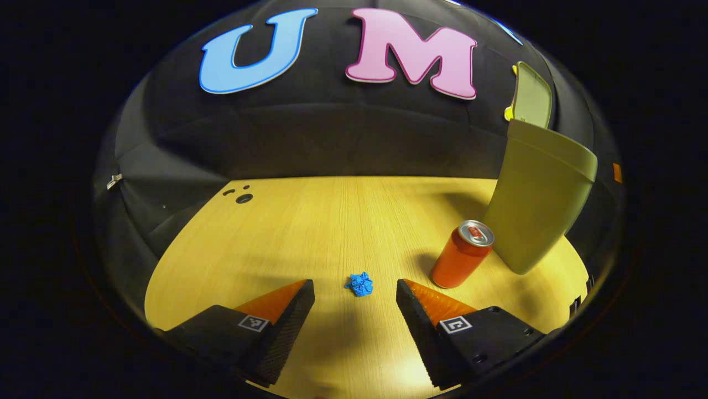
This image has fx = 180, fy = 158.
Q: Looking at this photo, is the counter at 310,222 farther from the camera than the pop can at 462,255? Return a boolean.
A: true
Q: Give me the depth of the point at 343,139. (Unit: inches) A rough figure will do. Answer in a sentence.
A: From where the picture was taken, the point at 343,139 is about 18 inches away.
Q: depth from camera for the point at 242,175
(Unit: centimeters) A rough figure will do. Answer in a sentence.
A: The camera is separated from the point at 242,175 by 51 centimeters.
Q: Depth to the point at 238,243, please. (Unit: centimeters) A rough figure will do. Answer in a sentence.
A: Relative to the camera, the point at 238,243 sits at a depth of 30 centimeters.
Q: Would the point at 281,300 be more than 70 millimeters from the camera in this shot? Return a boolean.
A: true
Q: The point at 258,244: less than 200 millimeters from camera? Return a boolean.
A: false
